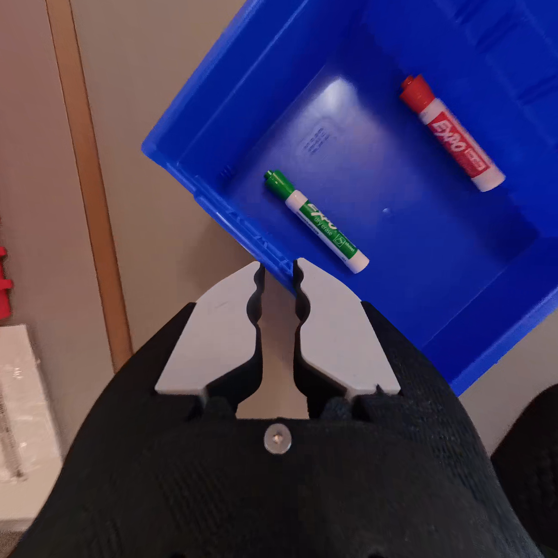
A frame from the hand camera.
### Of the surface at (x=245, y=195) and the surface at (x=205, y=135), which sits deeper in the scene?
The surface at (x=245, y=195)

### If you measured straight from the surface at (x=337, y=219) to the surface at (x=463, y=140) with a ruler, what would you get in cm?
11.7 cm

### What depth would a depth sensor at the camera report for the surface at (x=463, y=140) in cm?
19.4 cm

